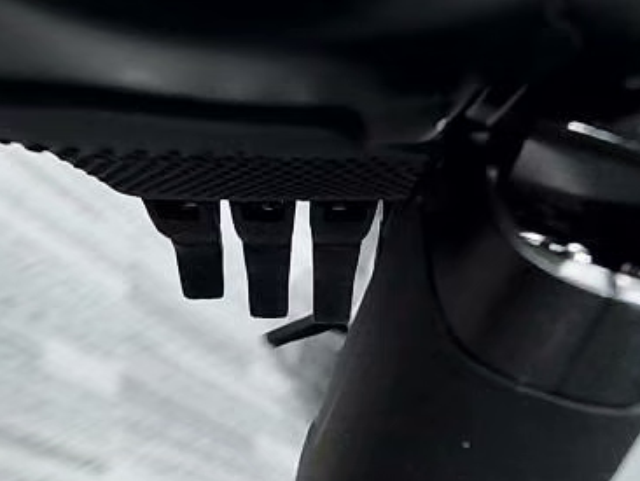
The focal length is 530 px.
Prompt: Which is more close to camera, the spot at (x=369, y=210) or the spot at (x=612, y=179)?
Response: the spot at (x=612, y=179)

Prompt: By what amount is the spot at (x=324, y=212) deeper than the spot at (x=584, y=193)?
Response: roughly 2.3 in

Prompt: What is the depth value of the spot at (x=443, y=424)?
Response: roughly 2.6 in

Prompt: What depth would a depth sensor at the camera report for the spot at (x=74, y=107)?
Response: roughly 2.4 in

